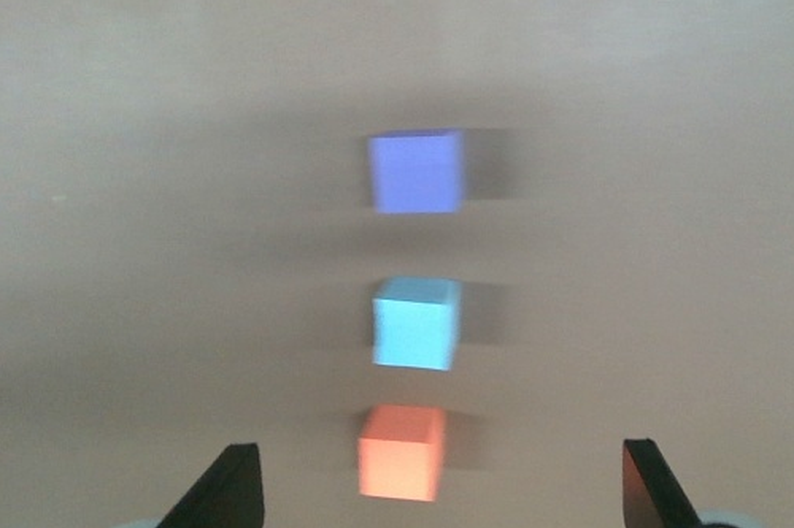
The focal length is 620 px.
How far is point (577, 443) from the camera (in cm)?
59.6
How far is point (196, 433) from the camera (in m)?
0.632
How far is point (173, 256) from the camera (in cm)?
58.0
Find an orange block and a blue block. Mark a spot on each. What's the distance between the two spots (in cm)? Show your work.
Orange block: at (404, 435), depth ≈ 55.7 cm
Blue block: at (413, 308), depth ≈ 50.9 cm
Gap across the image ≈ 12.3 cm
Depth gap = 55.7 - 50.9 = 4.8 cm
Straight-line distance = sqrt(gap across the image^2 + depth gap^2) = sqrt(12.3^2 + 4.8^2) = 13.2 cm
